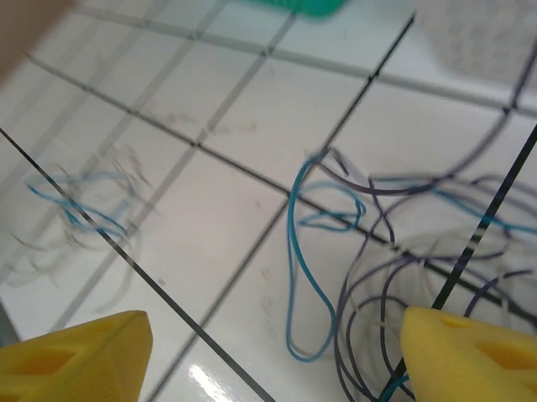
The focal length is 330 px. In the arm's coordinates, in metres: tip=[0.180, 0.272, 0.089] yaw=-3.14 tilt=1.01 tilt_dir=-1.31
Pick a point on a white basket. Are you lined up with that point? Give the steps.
White basket: pixel (483, 38)
Going straight down, the gripper lands at: (340, 349)
Gap right in the picture: about 0.098 m
Gap up in the picture: about 0.142 m
Picture right, in the arm's axes = (cos(yaw), sin(yaw)) = (cos(-3.14), sin(-3.14)) = (-1.000, -0.002)
Picture up, in the arm's axes = (-sin(yaw), cos(yaw)) = (0.002, -1.000)
Move = gap right * picture right + gap up * picture up = 0.098 * (-1.000, -0.002) + 0.142 * (0.002, -1.000) = (-0.098, -0.142) m
Goal = tip + move = (0.180, 0.272) + (-0.098, -0.142) = (0.082, 0.130) m
Length of the move = sqrt((-0.098)^2 + (-0.142)^2) = 0.173 m
Lined up (within 0.02 m)? 0.173 >= 0.02, so no
